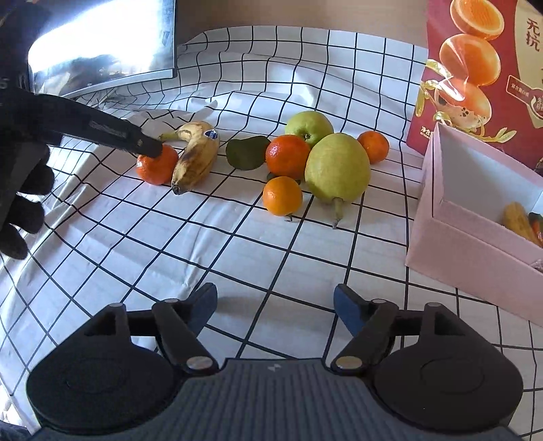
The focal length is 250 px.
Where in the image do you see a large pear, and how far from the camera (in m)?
(338,168), 0.200 m

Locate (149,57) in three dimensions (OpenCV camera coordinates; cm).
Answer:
(-20.7, -28.2, 31.5)

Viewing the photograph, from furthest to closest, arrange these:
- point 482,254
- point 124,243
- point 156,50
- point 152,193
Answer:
point 156,50 → point 152,193 → point 124,243 → point 482,254

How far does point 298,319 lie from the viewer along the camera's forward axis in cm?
15.2

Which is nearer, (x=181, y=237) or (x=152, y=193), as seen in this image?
(x=181, y=237)

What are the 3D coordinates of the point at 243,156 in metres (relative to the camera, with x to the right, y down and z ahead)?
(-0.033, -0.074, 0.263)

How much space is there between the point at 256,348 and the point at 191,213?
138 mm

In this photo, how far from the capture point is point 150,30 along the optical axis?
0.930 feet

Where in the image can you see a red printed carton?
(482, 68)

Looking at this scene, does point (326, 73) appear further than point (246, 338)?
Yes

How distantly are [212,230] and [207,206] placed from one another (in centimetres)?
3.4

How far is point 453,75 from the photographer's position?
0.730ft

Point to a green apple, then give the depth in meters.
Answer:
(309, 127), 0.256 meters

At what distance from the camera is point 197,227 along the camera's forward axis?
212 millimetres

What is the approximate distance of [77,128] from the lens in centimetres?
10.2

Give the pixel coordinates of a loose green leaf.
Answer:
[247, 153]

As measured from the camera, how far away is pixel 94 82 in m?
0.39

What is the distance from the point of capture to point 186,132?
0.31m

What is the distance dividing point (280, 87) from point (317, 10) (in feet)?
0.54

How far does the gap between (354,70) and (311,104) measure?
114mm

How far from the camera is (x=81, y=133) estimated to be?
0.11 m
